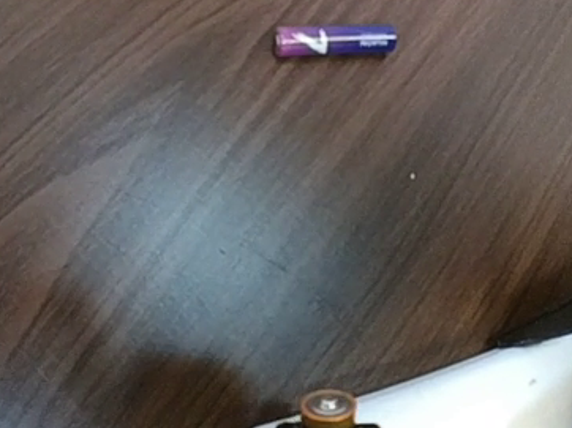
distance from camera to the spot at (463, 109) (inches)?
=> 7.4 in
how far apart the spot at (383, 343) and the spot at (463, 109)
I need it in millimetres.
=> 90 mm
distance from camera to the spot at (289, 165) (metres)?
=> 0.171 m
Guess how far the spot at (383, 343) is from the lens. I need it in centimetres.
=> 16.4 cm
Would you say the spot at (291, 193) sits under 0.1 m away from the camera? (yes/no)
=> No
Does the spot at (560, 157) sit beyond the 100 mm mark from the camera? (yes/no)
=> Yes
